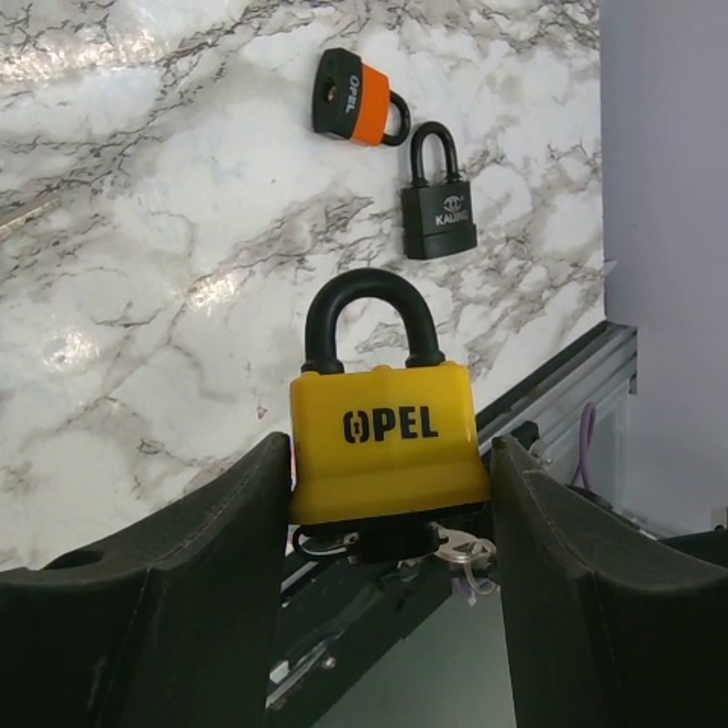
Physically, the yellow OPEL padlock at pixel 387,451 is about 7.0 centimetres in length.
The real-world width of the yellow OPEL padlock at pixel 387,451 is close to 4.3 centimetres.
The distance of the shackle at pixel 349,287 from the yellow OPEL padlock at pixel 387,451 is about 4.4 centimetres.
